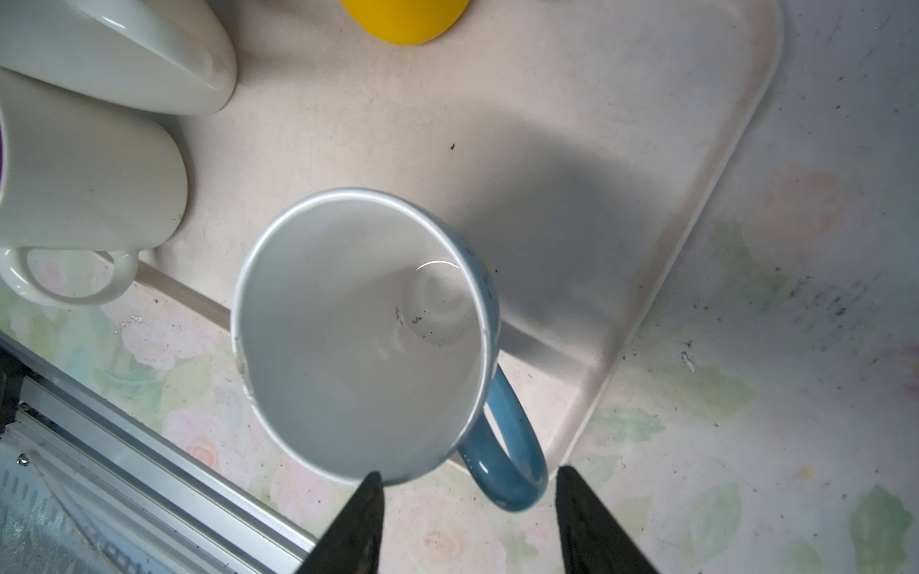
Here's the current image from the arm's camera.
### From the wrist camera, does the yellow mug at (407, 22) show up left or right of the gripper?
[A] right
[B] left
B

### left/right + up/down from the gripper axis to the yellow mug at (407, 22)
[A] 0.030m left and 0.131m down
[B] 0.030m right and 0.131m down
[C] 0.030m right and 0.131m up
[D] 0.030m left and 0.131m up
D

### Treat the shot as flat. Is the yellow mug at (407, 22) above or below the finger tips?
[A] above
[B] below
A

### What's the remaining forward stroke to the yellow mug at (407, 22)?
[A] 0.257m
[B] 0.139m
B

